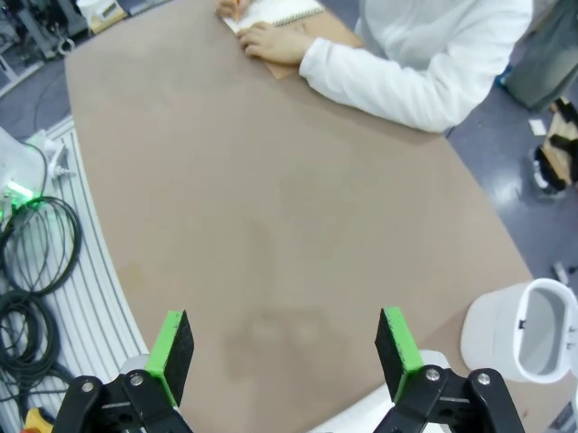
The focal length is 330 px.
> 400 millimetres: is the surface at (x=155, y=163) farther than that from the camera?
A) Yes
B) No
A) Yes
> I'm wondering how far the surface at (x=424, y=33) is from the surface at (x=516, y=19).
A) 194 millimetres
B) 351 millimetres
A) 194 millimetres
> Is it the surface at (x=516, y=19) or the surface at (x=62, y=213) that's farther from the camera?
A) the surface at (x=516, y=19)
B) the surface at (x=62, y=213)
B) the surface at (x=62, y=213)
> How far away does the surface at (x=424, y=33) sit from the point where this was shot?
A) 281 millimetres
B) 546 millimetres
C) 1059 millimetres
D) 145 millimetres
B) 546 millimetres
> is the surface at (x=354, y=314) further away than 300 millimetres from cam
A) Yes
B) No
A) Yes
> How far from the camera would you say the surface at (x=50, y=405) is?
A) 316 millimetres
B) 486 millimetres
B) 486 millimetres
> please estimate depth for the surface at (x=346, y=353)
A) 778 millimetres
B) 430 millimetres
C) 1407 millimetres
B) 430 millimetres
